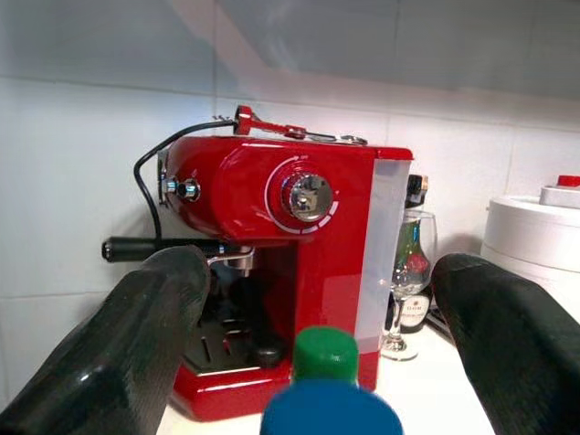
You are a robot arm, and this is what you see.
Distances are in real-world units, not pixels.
The distance from the point at 164,168 to the point at 226,111 is 18.6 centimeters.
Judging by eye, the point at 192,129 is 42.1 centimeters from the camera.
The point at 164,168 has a depth from the camera of 38.2 centimeters.
Straight-line distance, the point at 230,154 to the point at 226,37: 27.4 centimeters.
The point at 192,129 lies at a distance from the point at 136,309 of about 38.3 centimeters.
In terms of distance to the camera, between the point at 230,154 and the point at 136,309 the larger belongs to the point at 230,154.
The point at 132,132 appears at a camera distance of 50.1 centimeters.
The scene depth at the point at 226,111 is 53.3 centimeters.
